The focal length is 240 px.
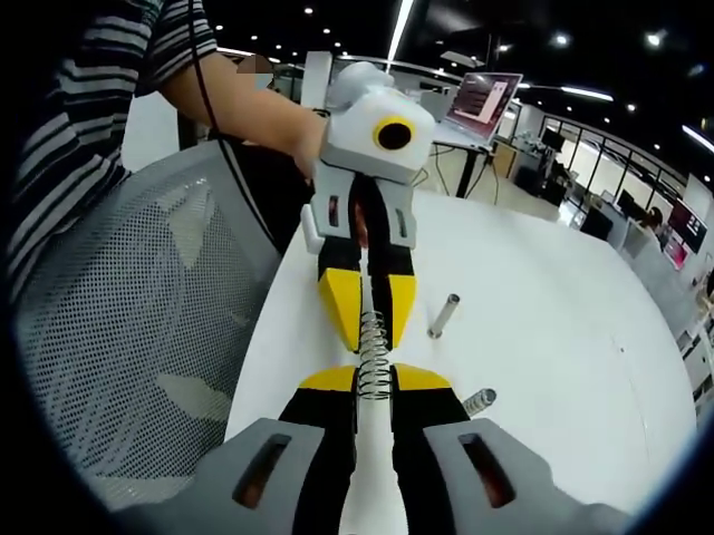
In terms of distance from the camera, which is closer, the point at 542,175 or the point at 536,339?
the point at 536,339

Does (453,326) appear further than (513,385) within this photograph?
Yes

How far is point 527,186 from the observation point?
411.0cm

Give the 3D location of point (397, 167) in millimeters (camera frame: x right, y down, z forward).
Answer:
(24, -74, 167)

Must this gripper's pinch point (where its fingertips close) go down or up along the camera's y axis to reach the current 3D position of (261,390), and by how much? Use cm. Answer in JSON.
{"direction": "down", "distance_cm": 4.8}

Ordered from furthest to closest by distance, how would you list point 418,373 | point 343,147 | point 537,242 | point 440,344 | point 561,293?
1. point 537,242
2. point 561,293
3. point 440,344
4. point 343,147
5. point 418,373

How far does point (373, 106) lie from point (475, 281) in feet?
0.928

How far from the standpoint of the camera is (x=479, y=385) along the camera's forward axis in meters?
0.196

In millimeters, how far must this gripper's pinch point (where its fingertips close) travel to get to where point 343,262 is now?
67

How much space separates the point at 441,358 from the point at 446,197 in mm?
462

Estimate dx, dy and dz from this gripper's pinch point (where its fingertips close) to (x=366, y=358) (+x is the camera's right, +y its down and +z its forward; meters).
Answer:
(-0.004, -0.009, 0.002)

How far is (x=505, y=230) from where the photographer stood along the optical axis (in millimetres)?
487

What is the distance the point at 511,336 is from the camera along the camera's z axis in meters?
0.248

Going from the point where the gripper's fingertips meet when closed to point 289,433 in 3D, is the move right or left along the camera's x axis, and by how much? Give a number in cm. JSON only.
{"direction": "left", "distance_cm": 2.6}

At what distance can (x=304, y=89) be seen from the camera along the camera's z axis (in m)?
4.421

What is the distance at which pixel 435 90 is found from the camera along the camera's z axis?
4.399 metres

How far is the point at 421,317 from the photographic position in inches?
10.28

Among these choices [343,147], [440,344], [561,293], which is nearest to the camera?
[343,147]

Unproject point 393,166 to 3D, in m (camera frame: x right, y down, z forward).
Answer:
(0.020, -0.074, 0.166)

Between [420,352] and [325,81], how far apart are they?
6.209 m

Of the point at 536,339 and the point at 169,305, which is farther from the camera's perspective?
the point at 536,339

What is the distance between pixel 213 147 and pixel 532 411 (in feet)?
1.491

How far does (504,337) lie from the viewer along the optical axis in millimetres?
246

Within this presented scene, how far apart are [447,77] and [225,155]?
6361 mm

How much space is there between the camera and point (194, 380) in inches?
6.50

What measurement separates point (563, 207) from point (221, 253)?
6.304m

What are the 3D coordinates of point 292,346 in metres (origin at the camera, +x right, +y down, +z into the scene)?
(-0.071, 0.079, 0.213)
